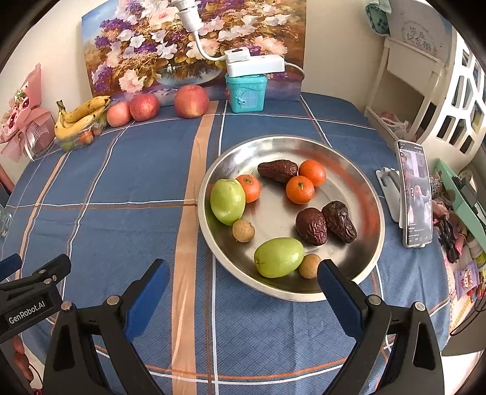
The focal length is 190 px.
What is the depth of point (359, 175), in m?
0.228
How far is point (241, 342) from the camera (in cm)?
14.8
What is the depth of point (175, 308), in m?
0.167
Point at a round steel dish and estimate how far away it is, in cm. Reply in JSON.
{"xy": [272, 214], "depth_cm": 22.9}
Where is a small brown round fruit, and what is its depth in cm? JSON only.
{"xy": [243, 232], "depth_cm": 19.4}
